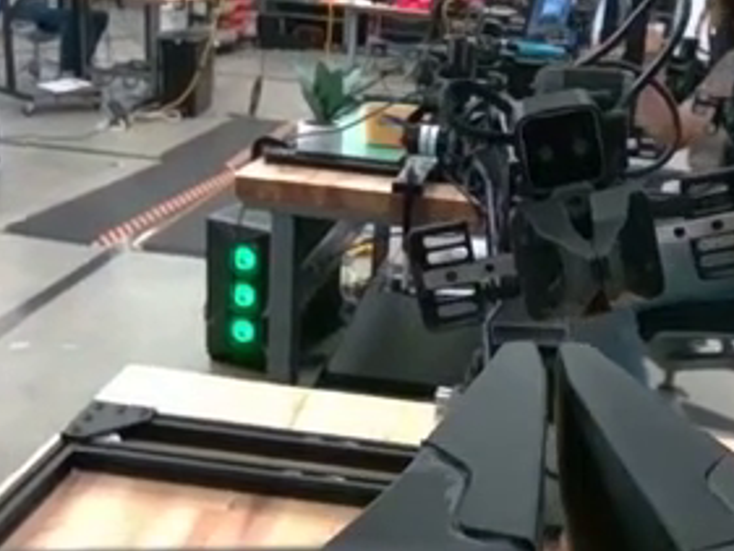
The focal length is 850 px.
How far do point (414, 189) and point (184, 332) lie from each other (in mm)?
1559

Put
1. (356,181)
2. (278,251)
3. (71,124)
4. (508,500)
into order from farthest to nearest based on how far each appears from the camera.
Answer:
(71,124)
(278,251)
(356,181)
(508,500)

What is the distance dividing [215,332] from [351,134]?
96.2 cm

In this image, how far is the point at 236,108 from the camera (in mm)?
6132

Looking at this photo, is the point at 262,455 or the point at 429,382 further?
the point at 429,382

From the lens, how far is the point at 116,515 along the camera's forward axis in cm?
70.3

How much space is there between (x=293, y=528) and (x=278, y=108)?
17.405 ft

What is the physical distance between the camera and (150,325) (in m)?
3.08

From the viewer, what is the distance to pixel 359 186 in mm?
1702

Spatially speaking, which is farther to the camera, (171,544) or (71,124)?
(71,124)

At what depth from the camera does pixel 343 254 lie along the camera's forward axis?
250.2cm

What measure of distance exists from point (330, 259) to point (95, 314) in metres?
1.20

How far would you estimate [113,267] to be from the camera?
355.2cm

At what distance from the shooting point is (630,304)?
0.43m

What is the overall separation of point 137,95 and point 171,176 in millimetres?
1493

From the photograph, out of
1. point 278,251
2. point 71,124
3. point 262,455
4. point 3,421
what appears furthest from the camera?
point 71,124

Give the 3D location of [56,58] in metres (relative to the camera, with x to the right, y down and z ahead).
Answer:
(-2.099, -1.495, 6.090)

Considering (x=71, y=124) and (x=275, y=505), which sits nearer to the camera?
(x=275, y=505)

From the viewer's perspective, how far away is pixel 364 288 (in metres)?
2.73

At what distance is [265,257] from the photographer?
248.2 centimetres

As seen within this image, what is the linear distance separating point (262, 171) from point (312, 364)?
0.66 metres

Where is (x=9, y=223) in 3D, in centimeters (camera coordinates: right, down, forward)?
(-156.0, -23.8, 399.7)

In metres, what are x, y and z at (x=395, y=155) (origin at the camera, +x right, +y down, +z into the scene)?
(0.068, -0.264, 1.854)
